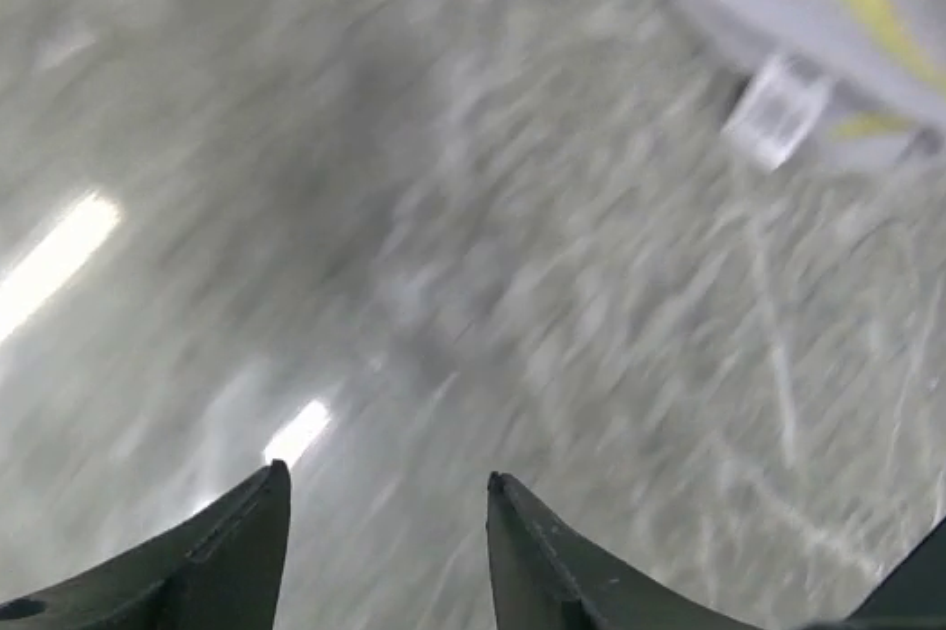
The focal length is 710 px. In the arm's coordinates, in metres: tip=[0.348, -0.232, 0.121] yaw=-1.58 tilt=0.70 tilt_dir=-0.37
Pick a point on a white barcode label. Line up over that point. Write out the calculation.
White barcode label: at (784, 101)
Where the gripper would land: (315, 388)
Error right in the picture ≈ 0.181 m
Error up in the picture ≈ 0.105 m
Picture right, in the arm's axes = (cos(yaw), sin(yaw)) = (cos(-1.58), sin(-1.58)) = (-0.009, -1.000)
Picture up, in the arm's axes = (-sin(yaw), cos(yaw)) = (1.000, -0.009)
Move = error right × picture right + error up × picture up = 0.181 × (-0.009, -1.000) + 0.105 × (1.000, -0.009) = (0.103, -0.182) m
New position = tip + move = (0.348, -0.232) + (0.103, -0.182) = (0.451, -0.414) m
Distance to move = √(0.103² + (-0.182)²) = 0.209 m
Lined up before the move (within 0.02 m)? 0.209 ≥ 0.02, so no
